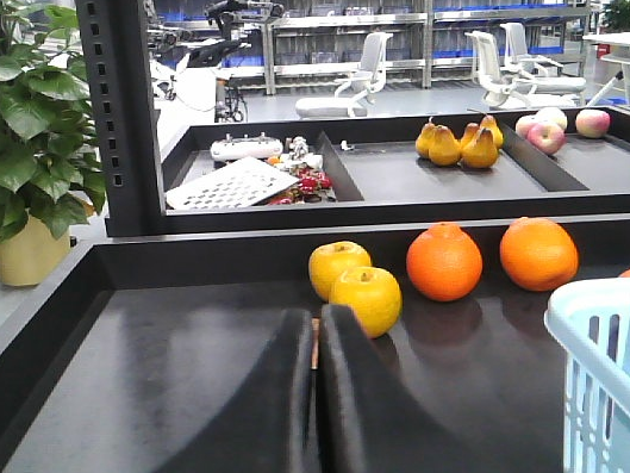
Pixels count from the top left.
the spot at pixel (611, 272) depth value: 81.0 cm
camera range gap the spot at pixel (566, 204) over the spot at pixel (386, 330): 23.9 cm
the spot at pixel (130, 284) distance from viewpoint: 80.0 cm
